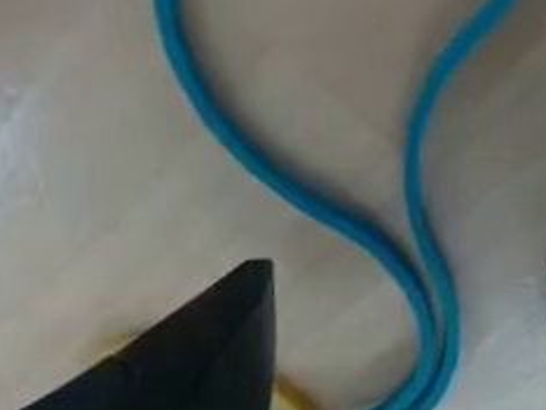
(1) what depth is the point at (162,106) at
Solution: 97mm.
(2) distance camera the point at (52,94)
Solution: 100mm.
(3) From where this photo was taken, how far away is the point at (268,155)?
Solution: 97mm.
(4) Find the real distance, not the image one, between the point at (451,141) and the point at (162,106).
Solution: 36mm.
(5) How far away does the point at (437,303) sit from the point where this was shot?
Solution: 103mm.
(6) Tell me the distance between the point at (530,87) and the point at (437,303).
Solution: 34mm.
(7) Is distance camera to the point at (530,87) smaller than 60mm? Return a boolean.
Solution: False
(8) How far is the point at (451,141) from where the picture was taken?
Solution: 90mm.
